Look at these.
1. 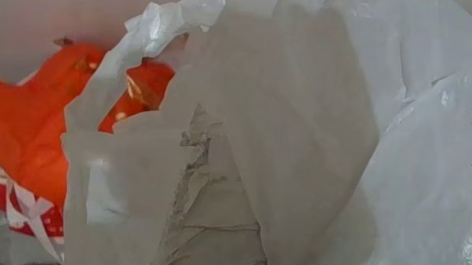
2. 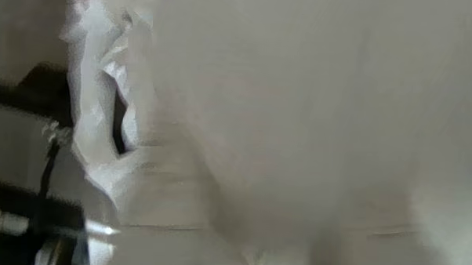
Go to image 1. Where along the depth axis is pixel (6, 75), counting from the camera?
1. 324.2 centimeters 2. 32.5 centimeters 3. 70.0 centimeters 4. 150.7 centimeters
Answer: 3. 70.0 centimeters
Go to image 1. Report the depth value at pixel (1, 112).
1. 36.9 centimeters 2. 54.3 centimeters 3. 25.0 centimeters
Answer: 2. 54.3 centimeters
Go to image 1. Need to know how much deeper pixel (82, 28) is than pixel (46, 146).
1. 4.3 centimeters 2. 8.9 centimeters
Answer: 2. 8.9 centimeters
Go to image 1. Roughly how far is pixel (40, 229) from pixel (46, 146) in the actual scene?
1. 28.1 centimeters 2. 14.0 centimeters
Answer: 2. 14.0 centimeters
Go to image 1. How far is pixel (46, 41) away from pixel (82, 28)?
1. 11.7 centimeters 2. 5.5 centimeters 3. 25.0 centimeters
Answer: 2. 5.5 centimeters
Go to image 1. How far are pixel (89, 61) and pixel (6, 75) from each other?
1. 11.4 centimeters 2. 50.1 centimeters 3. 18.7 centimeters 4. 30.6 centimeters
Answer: 3. 18.7 centimeters
